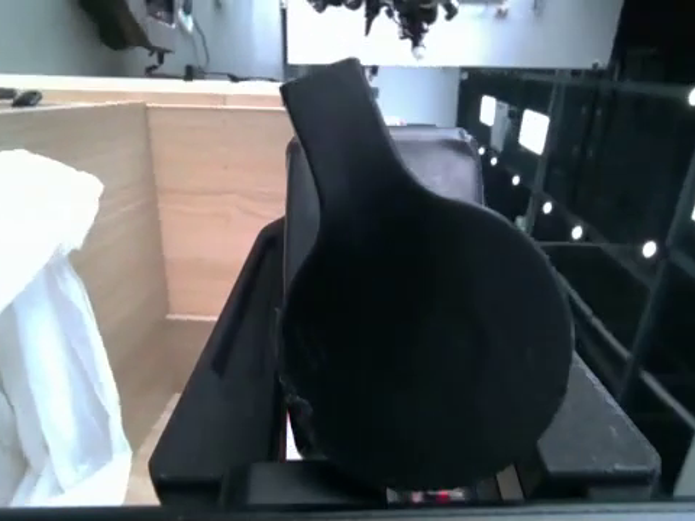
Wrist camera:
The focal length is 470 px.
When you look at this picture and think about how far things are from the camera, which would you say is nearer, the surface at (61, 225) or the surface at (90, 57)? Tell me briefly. the surface at (61, 225)
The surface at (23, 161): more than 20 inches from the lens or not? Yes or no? No
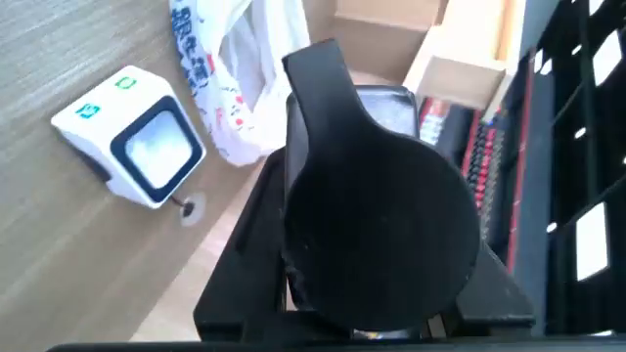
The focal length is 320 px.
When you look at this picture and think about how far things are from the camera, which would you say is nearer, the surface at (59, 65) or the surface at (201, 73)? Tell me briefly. the surface at (59, 65)
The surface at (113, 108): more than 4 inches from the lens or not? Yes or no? Yes
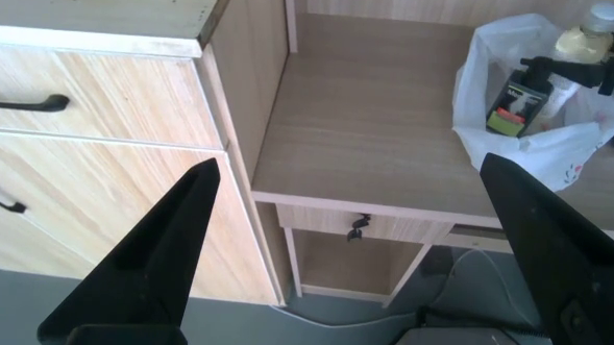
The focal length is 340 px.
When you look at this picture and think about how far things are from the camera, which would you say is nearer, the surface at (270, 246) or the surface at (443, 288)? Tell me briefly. the surface at (270, 246)
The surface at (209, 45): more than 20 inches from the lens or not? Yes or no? No
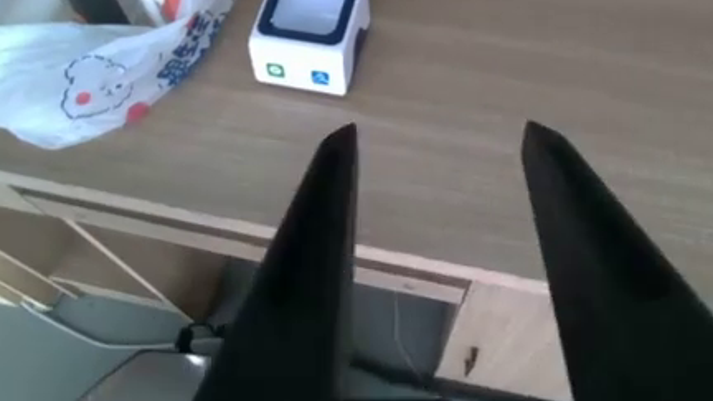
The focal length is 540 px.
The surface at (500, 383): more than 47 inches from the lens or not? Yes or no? No
